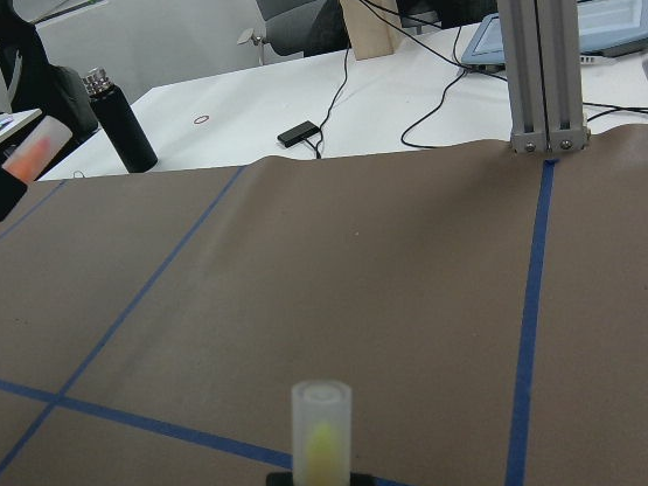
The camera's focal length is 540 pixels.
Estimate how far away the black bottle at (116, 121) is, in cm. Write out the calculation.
True size ≈ 6.7 cm
Edge pixels: (104, 128), (132, 113)
Size in pixels = √((132 - 104)² + (128 - 113)²) = 32 px
Depth = focal length · true size / size in pixels = 540 · 6.7 / 32 = 113.1 cm
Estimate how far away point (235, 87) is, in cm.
143.3
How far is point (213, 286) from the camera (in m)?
0.573
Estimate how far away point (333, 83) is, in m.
1.202
